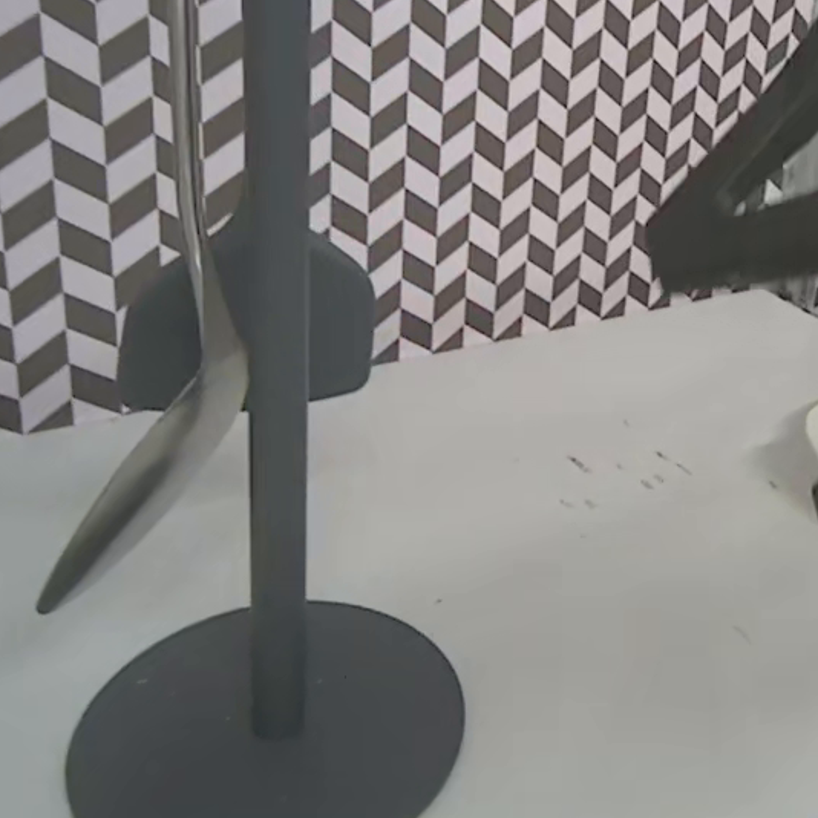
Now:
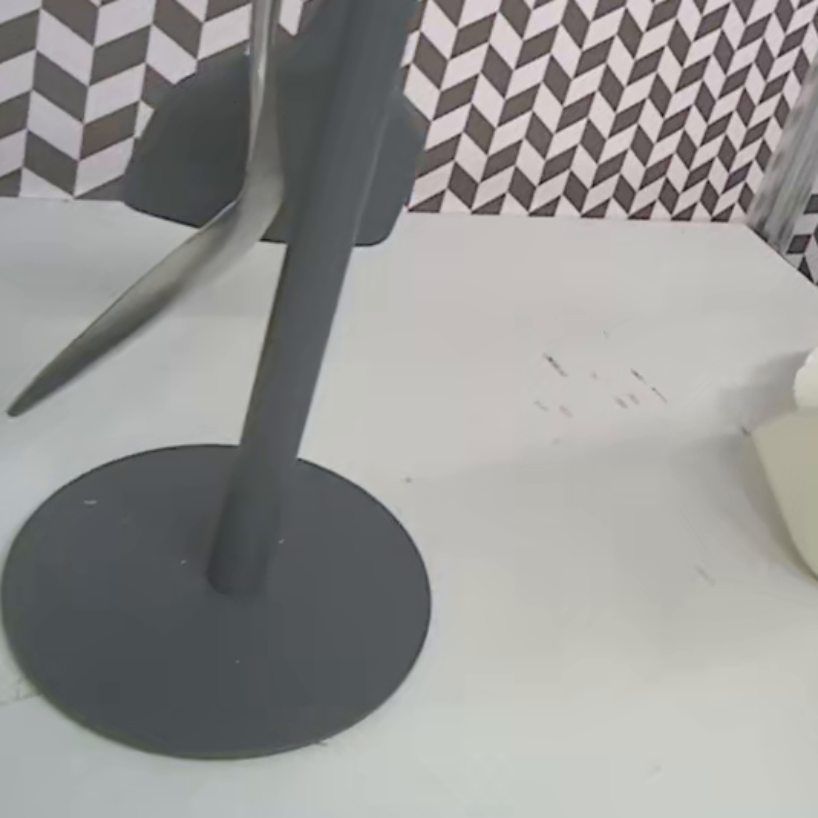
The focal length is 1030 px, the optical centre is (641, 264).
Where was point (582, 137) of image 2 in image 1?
[585, 243]
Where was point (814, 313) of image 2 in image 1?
out of view
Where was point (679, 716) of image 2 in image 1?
[724, 770]
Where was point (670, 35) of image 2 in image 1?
[645, 128]
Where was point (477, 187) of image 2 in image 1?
[494, 314]
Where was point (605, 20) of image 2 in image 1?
[578, 130]
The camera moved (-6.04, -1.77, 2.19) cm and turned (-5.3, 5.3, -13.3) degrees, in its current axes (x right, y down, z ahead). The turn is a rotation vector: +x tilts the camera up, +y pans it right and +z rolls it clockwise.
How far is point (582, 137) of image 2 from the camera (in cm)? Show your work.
In image 1: (585, 243)
Lens distortion: small
Corrected for the turn = (585, 243) rotated by (5.3, -5.3, 13.3) degrees = (506, 124)
Shift in x = 506 - 582 = -76 px
Pixels from centre = 506 - 641 = -135 px
Depth = (focal length * move right - pixels from centre * move ahead) / shift = (1030 * (-6.04) - (-135) * 2.19) / (-76) = (-6221.2 - (-295.65)) / (-76) = -5925.55 / (-76) = 78.0 cm
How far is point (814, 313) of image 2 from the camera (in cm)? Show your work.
In image 1: out of view, so can't triangulate
Depth by eye ~ 80.8 cm
